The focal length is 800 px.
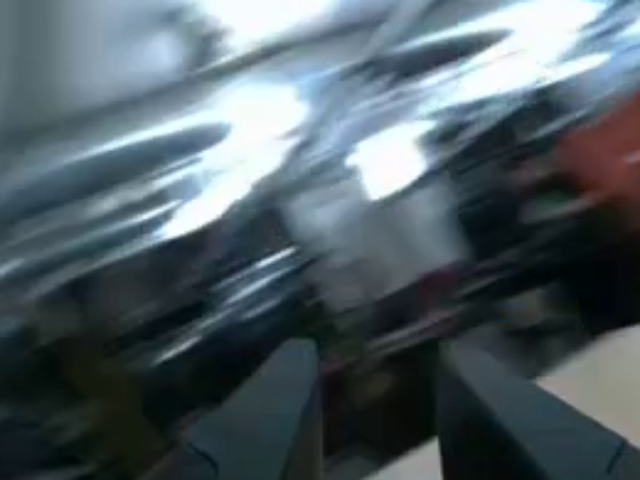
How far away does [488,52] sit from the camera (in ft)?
17.991

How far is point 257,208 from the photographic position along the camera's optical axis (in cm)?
558.4

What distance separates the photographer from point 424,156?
5.517 metres

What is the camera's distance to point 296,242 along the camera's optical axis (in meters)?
5.530

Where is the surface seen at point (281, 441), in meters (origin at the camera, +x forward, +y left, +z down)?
(0.074, 0.004, 0.019)

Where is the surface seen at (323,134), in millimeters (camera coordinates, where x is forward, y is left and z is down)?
(5582, -20, -743)

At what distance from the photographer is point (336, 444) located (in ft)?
17.624

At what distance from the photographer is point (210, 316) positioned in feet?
18.116

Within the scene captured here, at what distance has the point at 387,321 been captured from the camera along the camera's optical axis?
17.631 ft

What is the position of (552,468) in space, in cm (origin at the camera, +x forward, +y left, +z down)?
(7.2, -2.1, 2.1)

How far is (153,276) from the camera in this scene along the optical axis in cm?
557.7

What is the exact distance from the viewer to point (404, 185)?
18.078 ft
